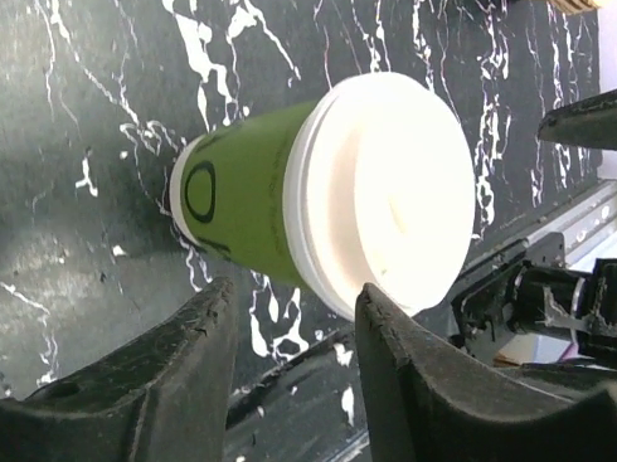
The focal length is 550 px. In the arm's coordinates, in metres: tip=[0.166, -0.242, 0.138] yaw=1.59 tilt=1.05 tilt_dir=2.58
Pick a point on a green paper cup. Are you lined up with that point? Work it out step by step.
Green paper cup: pixel (321, 191)
Spot straight below the gripper: (101, 253)
Offset right in the image ≈ 0.023 m
Offset up in the image ≈ 0.028 m
Image right, in the arm's axes = (cos(yaw), sin(yaw)) = (cos(1.59), sin(1.59)) = (-0.019, 1.000)
Image up, in the arm's axes = (-sin(yaw), cos(yaw)) = (-1.000, -0.019)
Move = offset right * image right + offset up * image up = 0.023 * (-0.019, 1.000) + 0.028 * (-1.000, -0.019) = (-0.028, 0.022) m
New position = tip + move = (0.166, -0.242) + (-0.028, 0.022) = (0.138, -0.220) m
Distance to move = sqrt((-0.028)^2 + 0.022^2) = 0.036 m
Lined up (within 0.02 m)? 0.036 >= 0.02, so no
